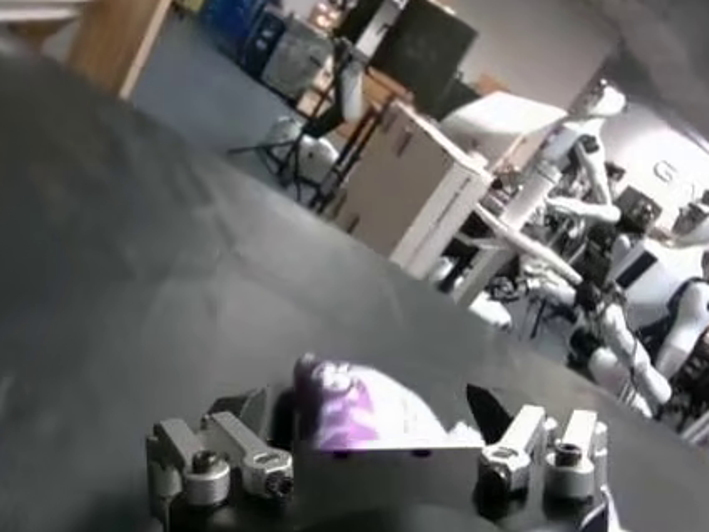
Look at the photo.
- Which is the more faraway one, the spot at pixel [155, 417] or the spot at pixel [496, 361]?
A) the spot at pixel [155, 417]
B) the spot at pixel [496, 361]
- B
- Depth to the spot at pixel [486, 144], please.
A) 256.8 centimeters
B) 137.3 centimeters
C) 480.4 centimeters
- A
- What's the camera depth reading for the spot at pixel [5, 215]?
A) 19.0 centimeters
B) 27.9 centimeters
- B
